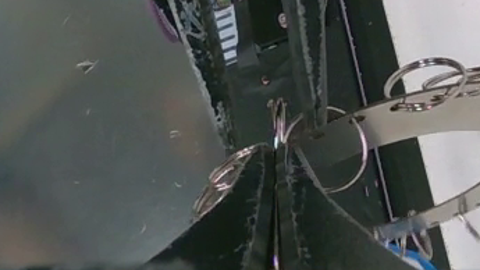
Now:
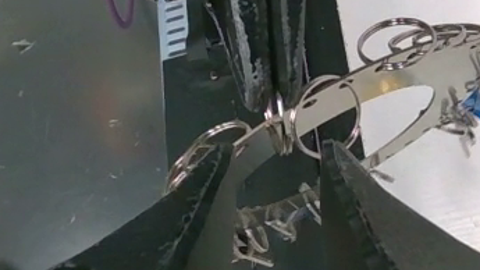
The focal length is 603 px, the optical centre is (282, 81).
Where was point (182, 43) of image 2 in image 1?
[233, 51]
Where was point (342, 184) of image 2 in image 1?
on the gripper
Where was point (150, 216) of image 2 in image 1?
on the gripper
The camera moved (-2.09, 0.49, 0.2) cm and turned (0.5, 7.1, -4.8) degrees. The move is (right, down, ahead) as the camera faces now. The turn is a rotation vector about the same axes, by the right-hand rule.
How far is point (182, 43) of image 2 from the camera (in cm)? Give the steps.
In image 1: (233, 51)
Lens distortion: small
Corrected for the turn = (233, 51) rotated by (-0.5, -7.1, 4.8) degrees = (159, 49)
Parallax in x = 159 − 182 = -23 px
Pixels from centre = 159 − 282 = -123 px
Depth = (focal length × move right − pixels from centre × move ahead) ÷ parallax = (603 × (-2.09) − (-123) × 0.2) ÷ (-23) = (-1260.27 − (-24.6)) ÷ (-23) = -1235.67 ÷ (-23) = 53.7 cm
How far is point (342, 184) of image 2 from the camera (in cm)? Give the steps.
In image 1: it moves with the camera, so can't triangulate
Estimated depth ≈ 11.2 cm
